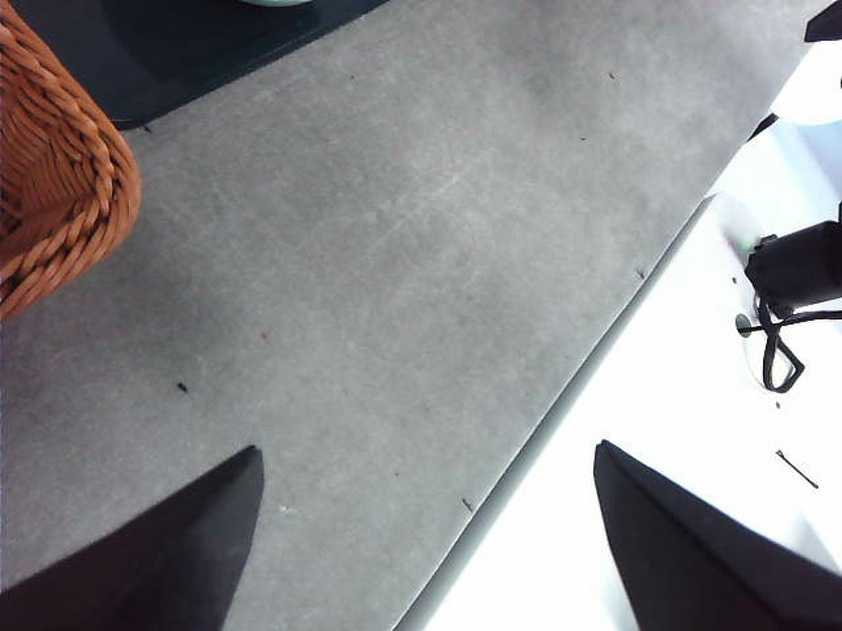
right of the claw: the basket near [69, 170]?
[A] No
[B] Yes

A

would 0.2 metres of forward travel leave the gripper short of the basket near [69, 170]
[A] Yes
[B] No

B

